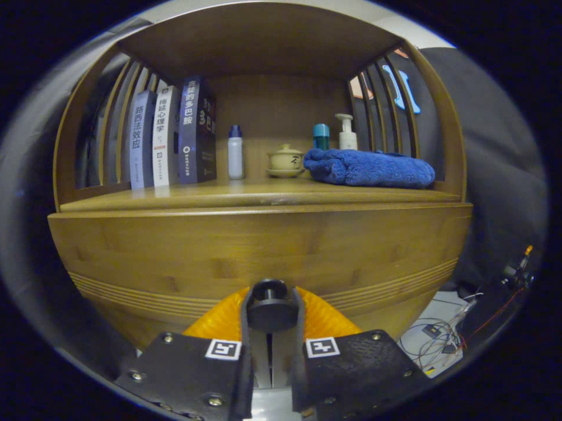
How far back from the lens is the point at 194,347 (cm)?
Maybe 5.4cm.
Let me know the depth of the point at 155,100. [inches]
Its depth is about 10.5in.
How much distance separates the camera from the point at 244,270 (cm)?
Roughly 14.4cm from the viewpoint.
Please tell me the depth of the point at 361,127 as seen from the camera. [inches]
Roughly 17.4in from the viewpoint.
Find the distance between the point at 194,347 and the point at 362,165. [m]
Somewhere around 0.241m.
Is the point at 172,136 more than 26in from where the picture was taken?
no
